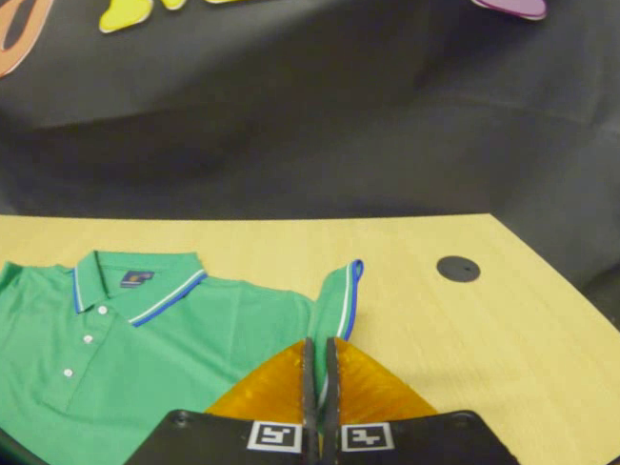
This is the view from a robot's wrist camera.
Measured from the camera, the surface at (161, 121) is 38.1 centimetres away.
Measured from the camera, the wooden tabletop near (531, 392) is 16.5 centimetres away.
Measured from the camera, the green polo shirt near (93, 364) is 19.0 centimetres away.
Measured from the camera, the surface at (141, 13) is 27.9 centimetres away.
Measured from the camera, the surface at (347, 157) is 41.4 centimetres away.
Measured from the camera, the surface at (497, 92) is 32.2 centimetres away.
